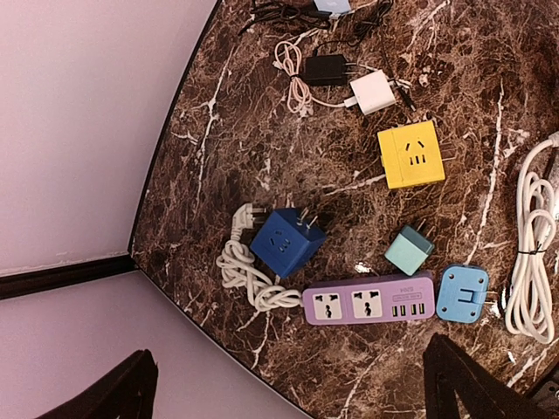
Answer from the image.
Q: Pushing the purple power strip leftward: does that bring it nearer the image centre?
Options: no | yes
A: yes
Q: Does dragging the purple power strip rightward take it away from the middle of the image?
Options: yes | no
A: yes
